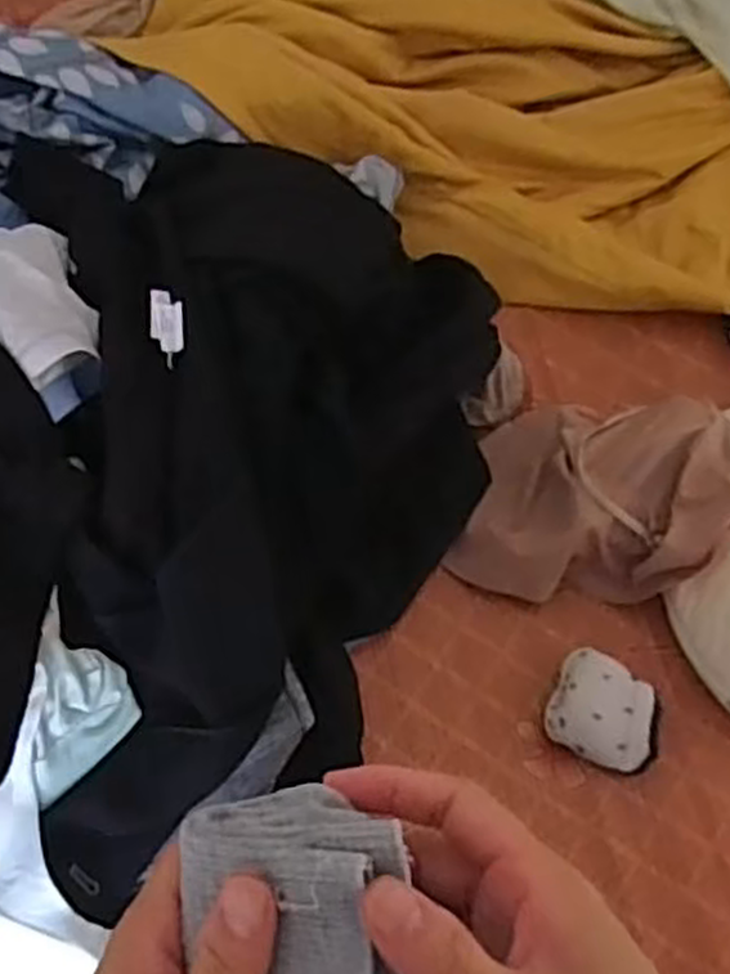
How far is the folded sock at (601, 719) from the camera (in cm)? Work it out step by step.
Edges: (547, 697), (658, 753)
Actual span: about 9.7 cm
Span in the image = sqrt((658 - 547)^2 + (753 - 697)^2) = 124 px
Focal length: about 980 px
Distance = focal length * actual span / span in the image = 980 * 9.7 / 124 = 76.7 cm
